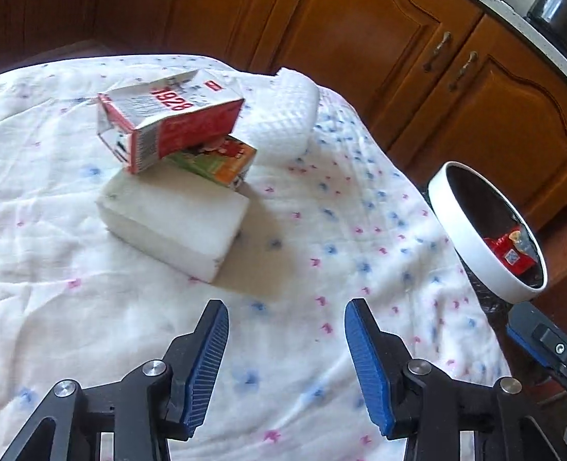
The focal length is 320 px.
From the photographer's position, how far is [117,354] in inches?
5.26

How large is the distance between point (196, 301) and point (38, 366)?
97mm

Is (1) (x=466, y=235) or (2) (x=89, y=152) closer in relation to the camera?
(2) (x=89, y=152)

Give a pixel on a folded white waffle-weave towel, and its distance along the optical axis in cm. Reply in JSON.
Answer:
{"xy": [281, 111], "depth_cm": 24.1}

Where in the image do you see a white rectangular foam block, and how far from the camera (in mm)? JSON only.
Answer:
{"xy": [174, 224], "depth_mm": 161}

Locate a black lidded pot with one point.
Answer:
[562,11]

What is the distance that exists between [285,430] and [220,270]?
3.92 inches

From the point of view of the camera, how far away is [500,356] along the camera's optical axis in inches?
8.83

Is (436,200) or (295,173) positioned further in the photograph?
(436,200)

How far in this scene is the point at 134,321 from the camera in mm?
148

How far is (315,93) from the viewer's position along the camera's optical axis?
0.840 feet

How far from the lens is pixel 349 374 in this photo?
0.568 ft

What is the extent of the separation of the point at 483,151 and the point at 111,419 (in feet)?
2.64

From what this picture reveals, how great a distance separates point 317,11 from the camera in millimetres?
644

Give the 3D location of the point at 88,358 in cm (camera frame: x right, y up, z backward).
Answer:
(-9.6, -6.3, -12.6)

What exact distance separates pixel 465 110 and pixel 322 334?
0.67 metres

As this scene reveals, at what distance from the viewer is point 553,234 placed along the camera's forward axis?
0.64 metres

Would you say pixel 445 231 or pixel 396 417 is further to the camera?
pixel 445 231

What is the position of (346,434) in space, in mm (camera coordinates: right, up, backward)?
(35, -114, -149)

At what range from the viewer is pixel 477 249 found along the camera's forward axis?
266 millimetres
